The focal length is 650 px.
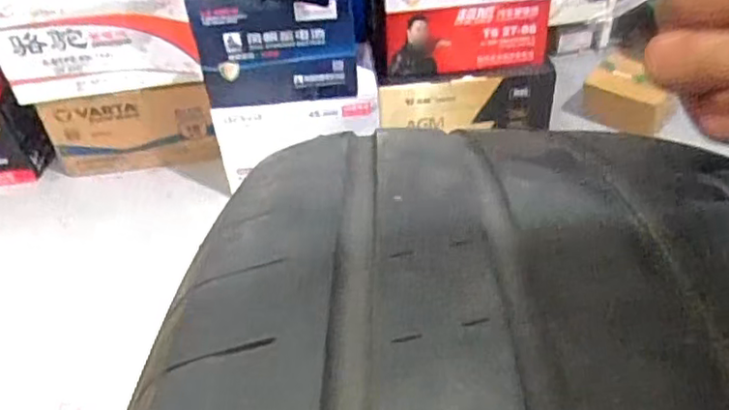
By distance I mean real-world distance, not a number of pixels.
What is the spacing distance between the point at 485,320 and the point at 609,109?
1170 mm

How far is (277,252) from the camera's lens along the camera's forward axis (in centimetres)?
18.4

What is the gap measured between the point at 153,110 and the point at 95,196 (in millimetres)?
188

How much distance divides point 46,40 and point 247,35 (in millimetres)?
323

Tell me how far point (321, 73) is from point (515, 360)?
3.017 ft

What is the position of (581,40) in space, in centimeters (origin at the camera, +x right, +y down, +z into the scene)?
(47.6, -36.1, 136.9)

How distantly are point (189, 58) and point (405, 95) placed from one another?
36.7 centimetres

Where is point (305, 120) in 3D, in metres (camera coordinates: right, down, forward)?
(-0.099, -0.143, 1.087)

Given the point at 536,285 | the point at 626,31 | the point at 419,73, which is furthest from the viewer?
the point at 626,31

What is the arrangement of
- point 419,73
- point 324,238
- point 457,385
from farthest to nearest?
point 419,73 → point 324,238 → point 457,385

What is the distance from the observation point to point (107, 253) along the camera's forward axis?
114.4cm

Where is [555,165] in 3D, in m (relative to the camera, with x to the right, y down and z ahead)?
(0.069, -0.014, 0.229)

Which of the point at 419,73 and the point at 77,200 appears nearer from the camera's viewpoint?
the point at 419,73

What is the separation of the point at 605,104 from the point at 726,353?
3.783ft

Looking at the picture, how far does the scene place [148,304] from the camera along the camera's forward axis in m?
1.090

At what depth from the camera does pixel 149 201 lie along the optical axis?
3.895ft

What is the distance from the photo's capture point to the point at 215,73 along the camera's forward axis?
100.0 centimetres

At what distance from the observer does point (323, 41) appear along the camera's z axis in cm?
98.8

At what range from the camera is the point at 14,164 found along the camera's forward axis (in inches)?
47.29

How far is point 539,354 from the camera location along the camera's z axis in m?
0.146

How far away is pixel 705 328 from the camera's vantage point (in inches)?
6.06

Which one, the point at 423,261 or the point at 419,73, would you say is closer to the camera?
the point at 423,261

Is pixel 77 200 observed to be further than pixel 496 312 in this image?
Yes
